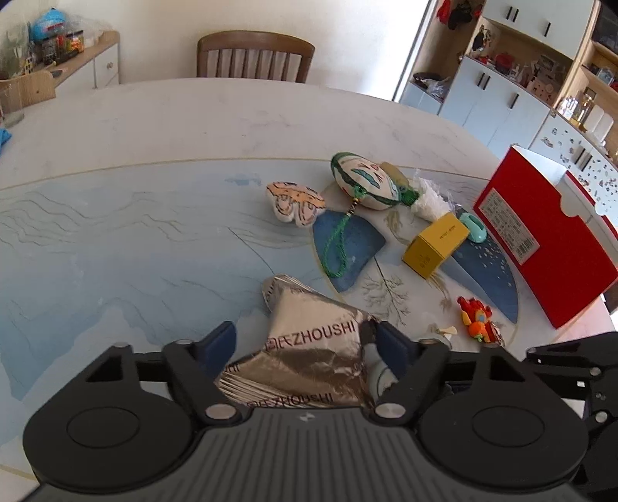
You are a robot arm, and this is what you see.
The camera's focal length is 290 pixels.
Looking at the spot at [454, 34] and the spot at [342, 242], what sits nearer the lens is the spot at [342, 242].
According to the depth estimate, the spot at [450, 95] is 84.1 inches from the camera.
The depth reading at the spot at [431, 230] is 9.3 inches.
